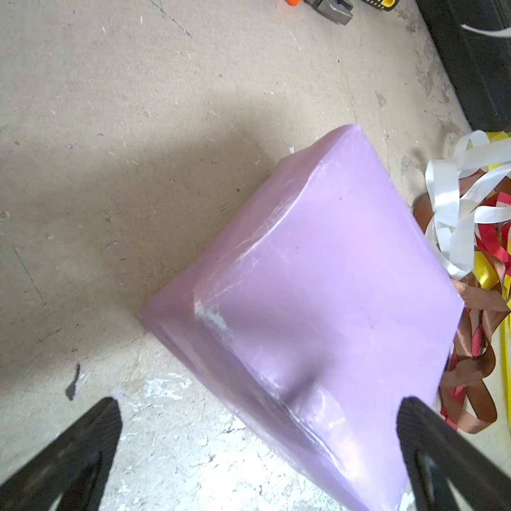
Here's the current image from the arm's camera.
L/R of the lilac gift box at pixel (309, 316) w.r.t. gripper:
Right
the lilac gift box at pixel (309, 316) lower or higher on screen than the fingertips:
Higher
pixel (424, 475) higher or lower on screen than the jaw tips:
Lower
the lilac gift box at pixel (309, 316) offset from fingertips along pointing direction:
3 cm
